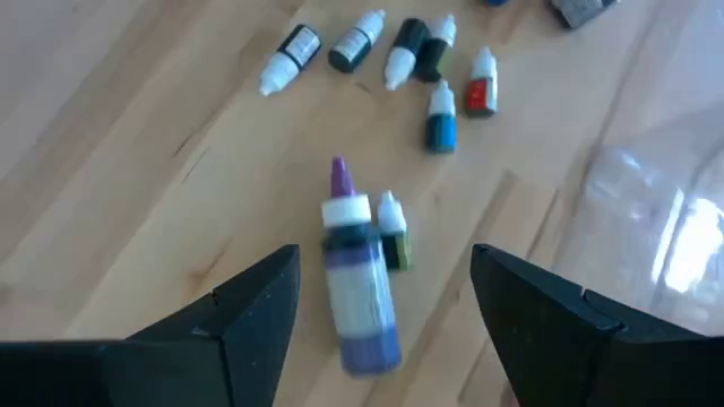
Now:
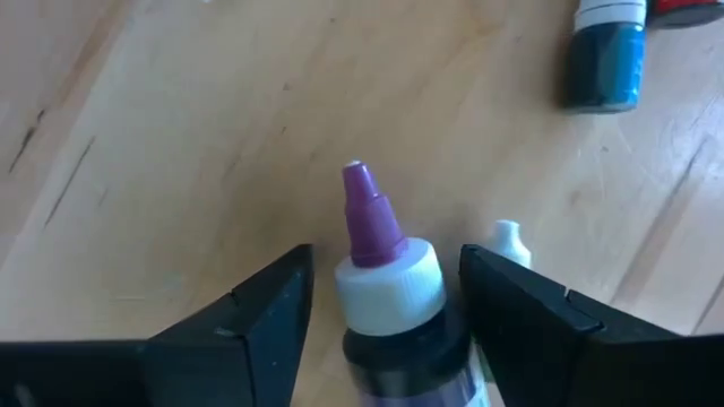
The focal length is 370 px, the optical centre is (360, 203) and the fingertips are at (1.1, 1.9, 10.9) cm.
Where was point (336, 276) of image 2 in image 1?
[322, 206]
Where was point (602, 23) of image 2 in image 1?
[437, 112]
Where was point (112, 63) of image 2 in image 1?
[222, 118]
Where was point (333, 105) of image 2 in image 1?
[317, 140]
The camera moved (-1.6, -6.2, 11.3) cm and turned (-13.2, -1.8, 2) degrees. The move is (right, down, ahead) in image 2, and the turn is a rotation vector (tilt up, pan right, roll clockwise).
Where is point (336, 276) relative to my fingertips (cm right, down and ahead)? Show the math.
Same point in image 1: (322, 206)
Lens distortion: small
Without the rotation = (322, 206) rotated by (13.2, 1.8, -2) degrees = (332, 121)
Parallax in y = 121 - 276 = -155 px
Pixels from centre = 121 - 203 = -82 px
Depth = (focal length · move down - pixels from centre · move ahead) / parallax = (370 · (-6.2) - (-82) · 11.3) / (-155) = (-2294 - (-926.6)) / (-155) = -1367.4 / (-155) = 8.8 cm
Right of the camera = (x - centre x) · depth / focal length = (336 - 360) · 8.8 / 370 = -0.6 cm
Down from the camera = (y - centre y) · depth / focal length = (276 - 203) · 8.8 / 370 = 1.7 cm
From the fingertips = (right, down, depth) - fingertips = (-0.6, 1.7, 8.8) - (1.1, 1.9, 10.9) = (-1.7, -0.2, -2.1) cm
Between the fingers? yes
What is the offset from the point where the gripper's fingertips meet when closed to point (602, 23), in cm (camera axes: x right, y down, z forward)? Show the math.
Same point in image 1: (437, 112)
Lens distortion: small
Without the rotation = (437, 112) rotated by (13.2, 1.8, -2) degrees = (452, 10)
Parallax in x = 452 - 602 = -150 px
Pixels from centre = 452 - 360 = 92 px
Depth = (focal length · move right - pixels from centre · move ahead) / parallax = (370 · (-1.6) - 92 · 11.3) / (-150) = (-592 - 1039.6) / (-150) = -1631.6 / (-150) = 10.9 cm
Right of the camera = (x - centre x) · depth / focal length = (602 - 360) · 10.9 / 370 = 7.1 cm
Down from the camera = (y - centre y) · depth / focal length = (23 - 203) · 10.9 / 370 = -5.3 cm
From the fingertips = (right, down, depth) - fingertips = (7.1, -5.3, 10.9) - (1.1, 1.9, 10.9) = (6.0, -7.2, 0.0) cm
Between the fingers? no
